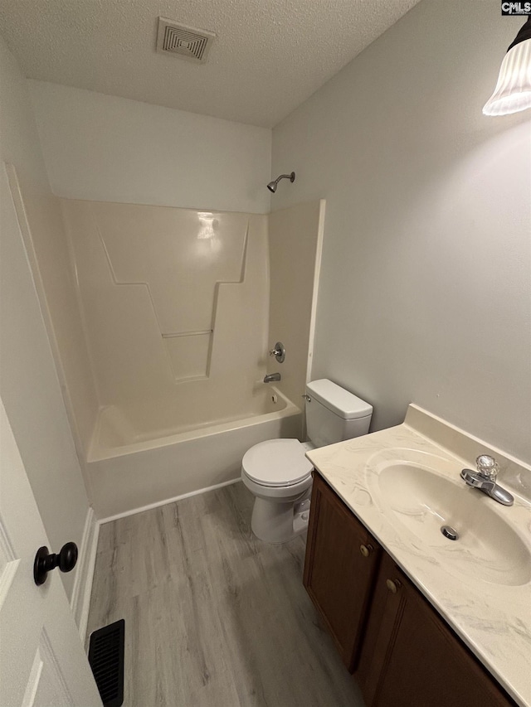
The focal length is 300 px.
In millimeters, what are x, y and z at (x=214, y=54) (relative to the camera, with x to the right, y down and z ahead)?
(-233, -1365, 1351)

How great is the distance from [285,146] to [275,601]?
103 inches

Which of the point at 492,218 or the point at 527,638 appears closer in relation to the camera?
the point at 527,638

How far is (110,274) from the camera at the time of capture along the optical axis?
2.01 m

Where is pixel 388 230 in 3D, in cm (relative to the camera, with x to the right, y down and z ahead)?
(54, -55, 131)

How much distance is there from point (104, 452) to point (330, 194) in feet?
6.26

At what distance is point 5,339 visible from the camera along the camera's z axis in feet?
3.13

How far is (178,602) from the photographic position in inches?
52.7

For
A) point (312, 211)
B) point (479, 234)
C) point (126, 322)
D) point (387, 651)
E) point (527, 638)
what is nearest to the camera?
point (527, 638)

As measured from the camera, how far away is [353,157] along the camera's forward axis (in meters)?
1.45

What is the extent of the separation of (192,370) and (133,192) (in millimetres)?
1331

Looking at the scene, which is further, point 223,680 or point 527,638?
point 223,680

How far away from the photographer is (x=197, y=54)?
4.42 feet

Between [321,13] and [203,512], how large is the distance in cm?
243

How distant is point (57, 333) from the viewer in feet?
4.80

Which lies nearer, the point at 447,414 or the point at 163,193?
the point at 447,414

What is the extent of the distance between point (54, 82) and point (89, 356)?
1.56 m

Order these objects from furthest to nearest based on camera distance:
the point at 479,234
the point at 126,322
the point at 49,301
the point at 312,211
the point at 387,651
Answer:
the point at 126,322 > the point at 312,211 > the point at 49,301 > the point at 479,234 > the point at 387,651

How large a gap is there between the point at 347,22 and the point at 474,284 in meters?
1.14

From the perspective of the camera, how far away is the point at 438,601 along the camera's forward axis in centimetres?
64

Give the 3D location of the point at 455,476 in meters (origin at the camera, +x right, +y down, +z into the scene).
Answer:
(0.64, 0.41, 1.00)

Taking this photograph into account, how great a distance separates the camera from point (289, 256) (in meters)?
2.08

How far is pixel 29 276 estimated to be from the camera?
1.25m
